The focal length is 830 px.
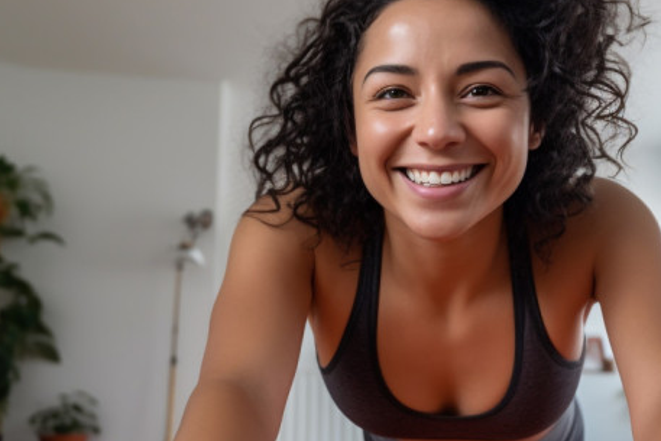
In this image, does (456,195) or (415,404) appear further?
(415,404)

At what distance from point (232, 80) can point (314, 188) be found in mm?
4302

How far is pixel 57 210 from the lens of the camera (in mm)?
5156

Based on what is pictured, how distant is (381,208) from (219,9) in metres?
3.60

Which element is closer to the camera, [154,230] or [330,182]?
[330,182]

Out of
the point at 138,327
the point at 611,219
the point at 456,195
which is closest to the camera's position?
the point at 456,195

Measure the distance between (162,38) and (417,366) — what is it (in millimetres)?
4046

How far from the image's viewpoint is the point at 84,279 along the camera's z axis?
199 inches

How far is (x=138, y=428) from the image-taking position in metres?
4.82

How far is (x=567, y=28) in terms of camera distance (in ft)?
3.64

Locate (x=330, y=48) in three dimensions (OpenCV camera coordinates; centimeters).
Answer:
(0, -25, 123)

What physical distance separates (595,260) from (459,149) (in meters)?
0.32

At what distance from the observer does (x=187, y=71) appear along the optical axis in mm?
5310

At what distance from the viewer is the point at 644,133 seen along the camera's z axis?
18.9ft

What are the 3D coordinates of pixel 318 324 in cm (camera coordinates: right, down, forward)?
(-2, 16, 124)

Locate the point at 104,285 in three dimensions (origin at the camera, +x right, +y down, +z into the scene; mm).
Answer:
(-1329, 394, 5044)

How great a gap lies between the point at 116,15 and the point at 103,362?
195 centimetres

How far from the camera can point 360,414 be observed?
51.5 inches

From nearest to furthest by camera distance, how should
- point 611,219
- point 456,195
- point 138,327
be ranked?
1. point 456,195
2. point 611,219
3. point 138,327

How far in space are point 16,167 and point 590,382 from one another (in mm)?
3854

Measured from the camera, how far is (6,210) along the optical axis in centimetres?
469

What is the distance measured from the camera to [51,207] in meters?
5.04
